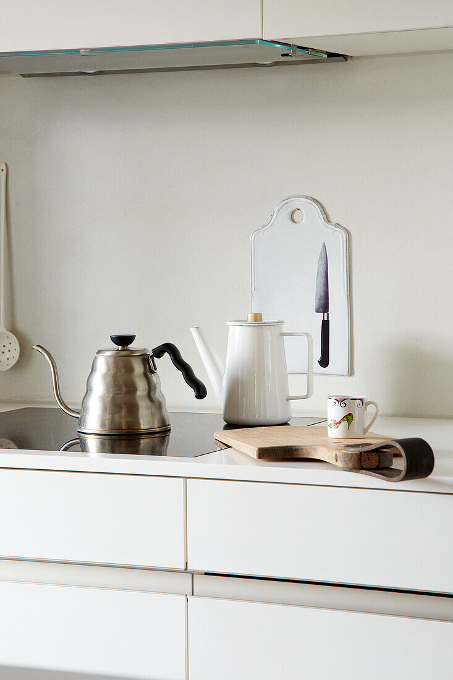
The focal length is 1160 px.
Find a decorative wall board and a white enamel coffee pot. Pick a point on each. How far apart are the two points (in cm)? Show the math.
Decorative wall board: at (304, 283), depth: about 227.5 cm
White enamel coffee pot: at (253, 371), depth: about 201.8 cm
Difference in the image plane: about 19.7 cm
Depth difference = 227.5 - 201.8 = 25.7 cm
Straight-line distance = sqrt(difference in the image plane^2 + depth difference^2) = sqrt(19.7^2 + 25.7^2) = 32.4 cm
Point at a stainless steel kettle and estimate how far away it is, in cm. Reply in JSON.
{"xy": [124, 389], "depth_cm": 197.2}
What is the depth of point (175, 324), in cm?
236.4
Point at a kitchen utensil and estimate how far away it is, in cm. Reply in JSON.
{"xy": [335, 451], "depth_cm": 170.4}
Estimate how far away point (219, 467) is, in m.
1.754
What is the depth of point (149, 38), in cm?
199.5
